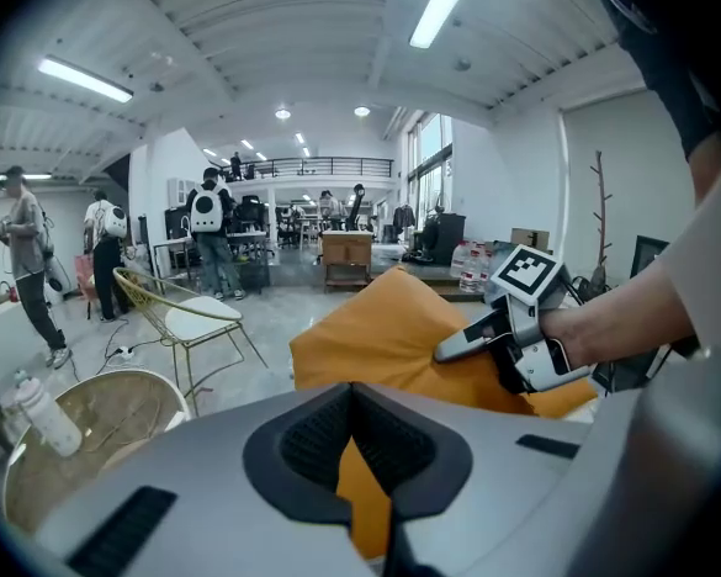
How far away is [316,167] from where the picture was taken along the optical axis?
645.1 centimetres

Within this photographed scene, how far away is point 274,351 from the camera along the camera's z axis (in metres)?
1.187

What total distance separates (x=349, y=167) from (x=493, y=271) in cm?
679.6

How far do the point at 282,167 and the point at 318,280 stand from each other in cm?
653.1

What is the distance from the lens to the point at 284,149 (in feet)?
19.290

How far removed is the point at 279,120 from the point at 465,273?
735.9 centimetres

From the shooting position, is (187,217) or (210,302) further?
(187,217)

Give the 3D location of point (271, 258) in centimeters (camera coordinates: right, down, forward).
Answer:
(-158.3, -54.3, 308.8)

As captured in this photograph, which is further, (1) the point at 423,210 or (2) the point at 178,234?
(1) the point at 423,210

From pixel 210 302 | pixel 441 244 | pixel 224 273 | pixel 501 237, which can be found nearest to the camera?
pixel 210 302

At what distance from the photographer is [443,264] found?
119.39 inches

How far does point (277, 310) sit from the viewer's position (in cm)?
182.3

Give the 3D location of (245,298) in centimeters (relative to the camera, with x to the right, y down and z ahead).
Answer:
(-140.3, 13.2, 204.3)

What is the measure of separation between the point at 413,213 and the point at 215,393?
6.718 m

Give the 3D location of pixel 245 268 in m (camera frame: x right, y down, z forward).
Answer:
(-1.573, -0.280, 2.285)

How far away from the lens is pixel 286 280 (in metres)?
2.564

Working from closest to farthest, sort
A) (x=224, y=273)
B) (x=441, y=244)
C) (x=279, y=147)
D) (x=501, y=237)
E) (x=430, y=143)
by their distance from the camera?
(x=224, y=273)
(x=501, y=237)
(x=441, y=244)
(x=430, y=143)
(x=279, y=147)

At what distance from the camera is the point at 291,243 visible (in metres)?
4.803

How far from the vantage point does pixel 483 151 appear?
246.7cm

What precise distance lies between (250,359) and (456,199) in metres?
4.346

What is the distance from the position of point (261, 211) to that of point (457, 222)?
3401 millimetres

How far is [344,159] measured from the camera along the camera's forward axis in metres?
6.372

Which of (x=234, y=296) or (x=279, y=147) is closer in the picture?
(x=234, y=296)
